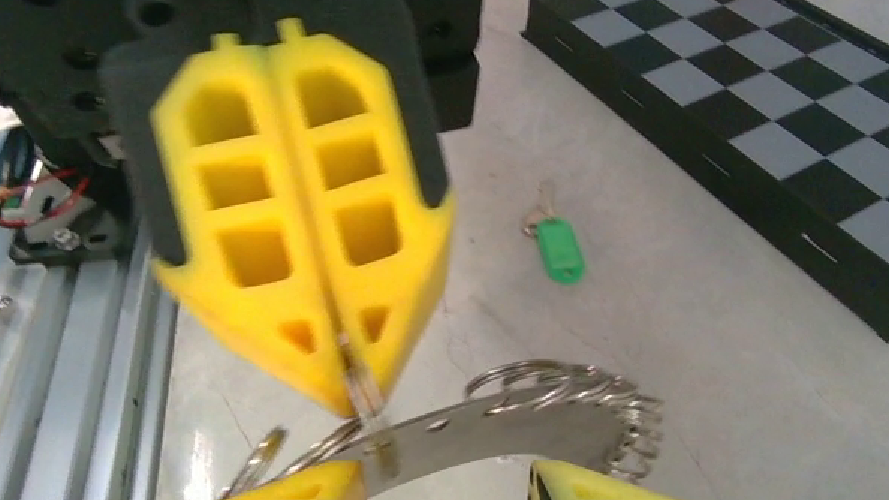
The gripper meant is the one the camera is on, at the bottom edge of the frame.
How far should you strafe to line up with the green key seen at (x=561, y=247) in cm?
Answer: Right by 7.2 centimetres.
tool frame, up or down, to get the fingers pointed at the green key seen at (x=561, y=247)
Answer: Down.
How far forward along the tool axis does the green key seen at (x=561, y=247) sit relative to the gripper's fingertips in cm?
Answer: 25.5 centimetres.
